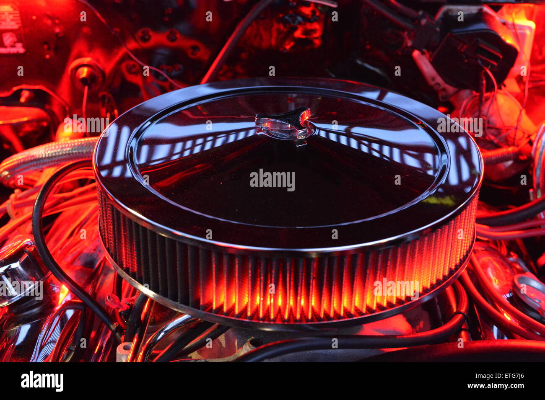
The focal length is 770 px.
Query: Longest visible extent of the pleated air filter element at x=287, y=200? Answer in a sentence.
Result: A ruler laid along the pleated air filter element at x=287, y=200 would read about 32.9 cm.
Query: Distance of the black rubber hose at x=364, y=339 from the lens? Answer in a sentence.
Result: The z-distance from the camera to the black rubber hose at x=364, y=339 is 69.1 cm.
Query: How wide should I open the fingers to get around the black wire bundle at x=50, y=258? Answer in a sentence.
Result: The width of the black wire bundle at x=50, y=258 is 1.0 cm.
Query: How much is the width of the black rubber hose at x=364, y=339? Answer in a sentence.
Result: Width-wise, the black rubber hose at x=364, y=339 comes in at 1.0 cm.
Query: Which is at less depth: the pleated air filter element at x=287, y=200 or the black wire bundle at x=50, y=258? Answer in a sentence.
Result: Depth-wise, of the pleated air filter element at x=287, y=200 and the black wire bundle at x=50, y=258, the nearer is the pleated air filter element.
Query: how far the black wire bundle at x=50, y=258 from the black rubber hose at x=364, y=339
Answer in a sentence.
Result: A string stretched from the black wire bundle at x=50, y=258 to the black rubber hose at x=364, y=339 would measure 32.4 cm.
